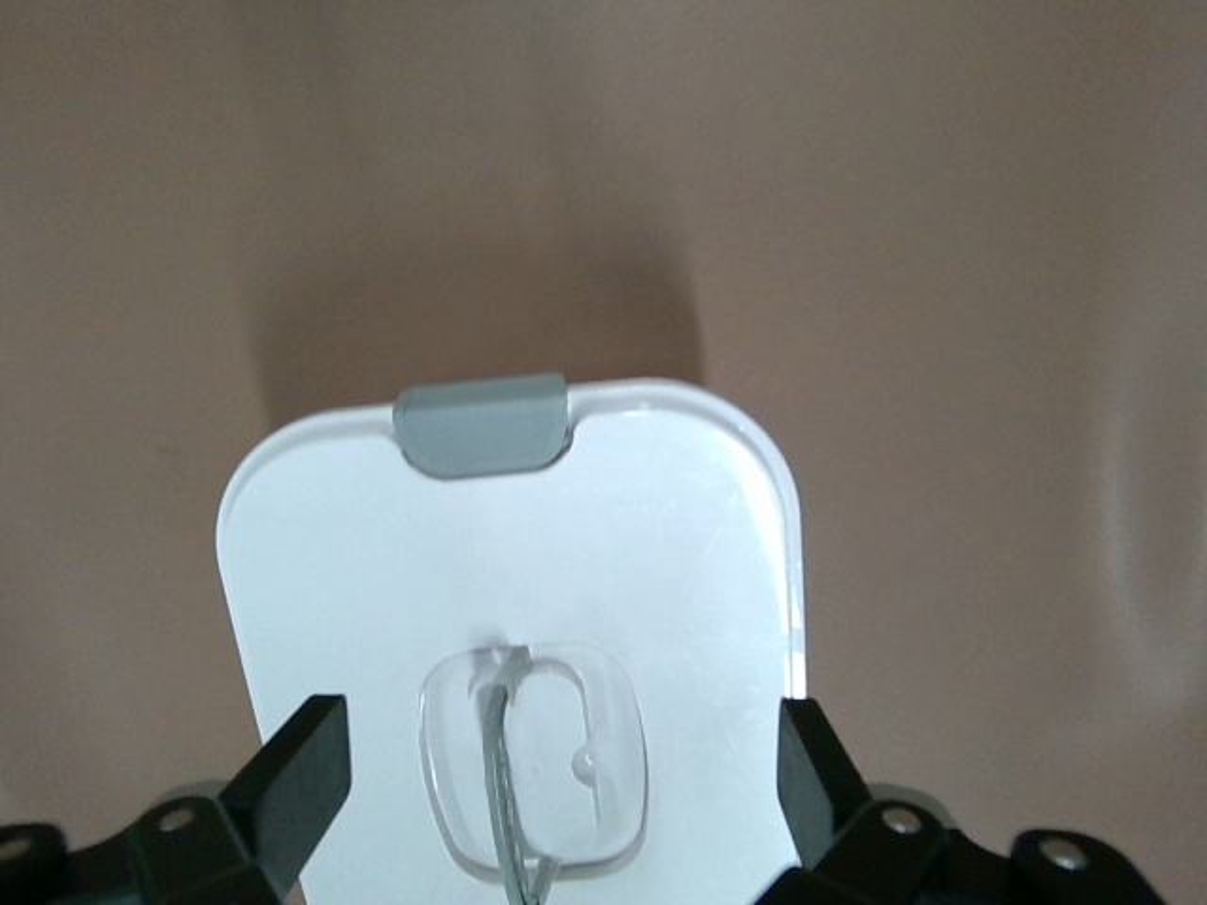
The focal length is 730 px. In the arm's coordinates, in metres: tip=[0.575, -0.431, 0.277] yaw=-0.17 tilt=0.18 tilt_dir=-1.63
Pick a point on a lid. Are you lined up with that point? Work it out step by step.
Lid: at (538, 574)
Where the gripper would land: (576, 534)
Error right in the picture ≈ -0.015 m
Error up in the picture ≈ -0.018 m
Picture right, in the arm's axes = (cos(yaw), sin(yaw)) = (cos(-0.17), sin(-0.17)) = (0.986, -0.169)
Picture up, in the arm's axes = (-sin(yaw), cos(yaw)) = (0.169, 0.986)
Move = error right * picture right + error up * picture up = -0.015 * (0.986, -0.169) + (-0.018) * (0.169, 0.986) = (-0.018, -0.015) m
Goal = tip + move = (0.575, -0.431) + (-0.018, -0.015) = (0.557, -0.446) m
Distance to move = sqrt((-0.018)^2 + (-0.015)^2) = 0.023 m
Lined up (within 0.02 m)? 0.023 >= 0.02, so no
